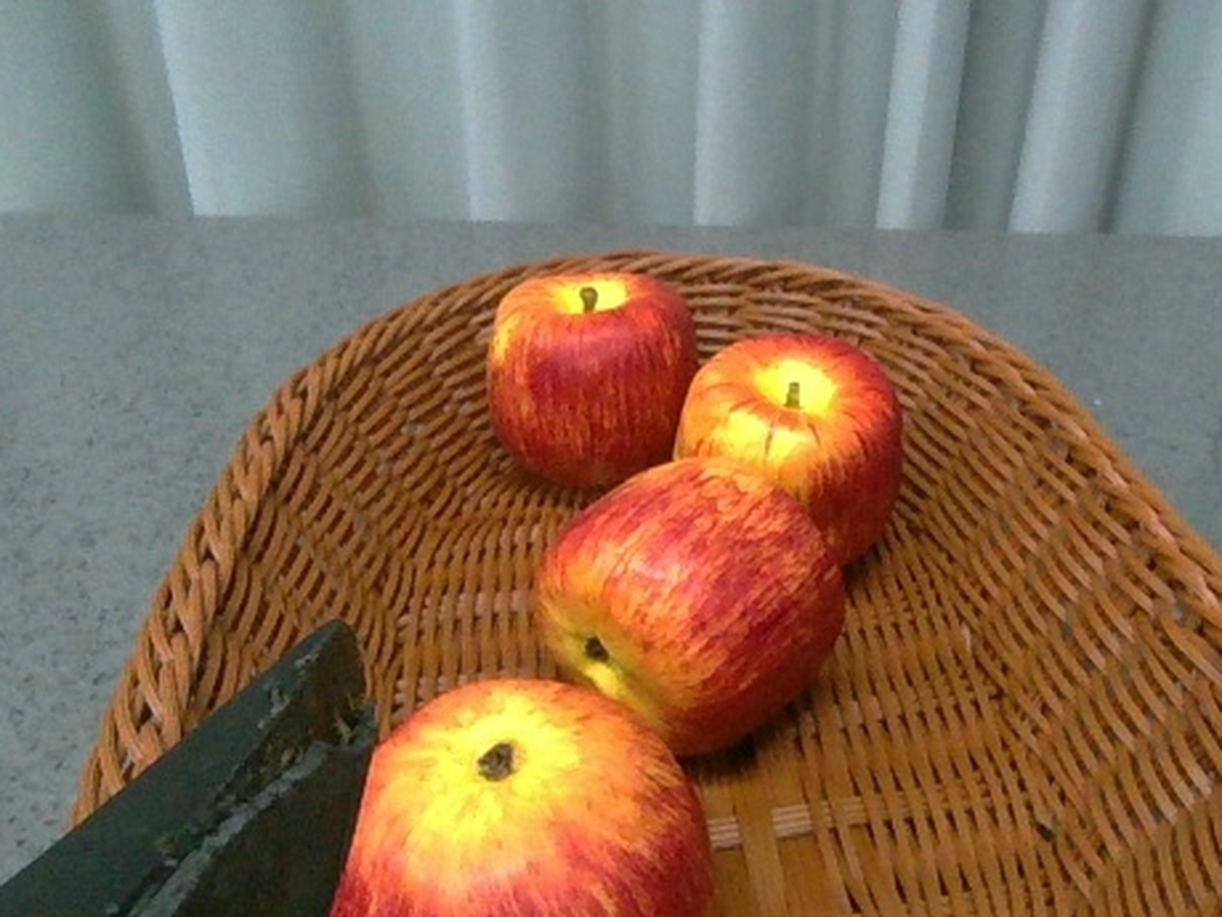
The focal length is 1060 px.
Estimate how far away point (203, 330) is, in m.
0.493
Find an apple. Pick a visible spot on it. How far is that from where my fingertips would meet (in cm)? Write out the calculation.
Where the fingertips would meet: at (785, 633), depth ≈ 10.2 cm
Apple: at (689, 594), depth ≈ 23.3 cm
Forward = object depth - fingertip depth = 23.3 - 10.2 = 13.1 cm
Right of the fingertips ≈ -1.0 cm
Down from the fingertips ≈ 1.9 cm
Distance = sqrt(forward^2 + right^2 + down^2) = sqrt(13.1^2 + (-1.0)^2 + 1.9^2) = 13.3 cm
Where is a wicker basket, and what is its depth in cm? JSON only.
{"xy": [997, 825], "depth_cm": 25.0}
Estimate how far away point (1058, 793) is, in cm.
25.1
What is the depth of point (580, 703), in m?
0.191
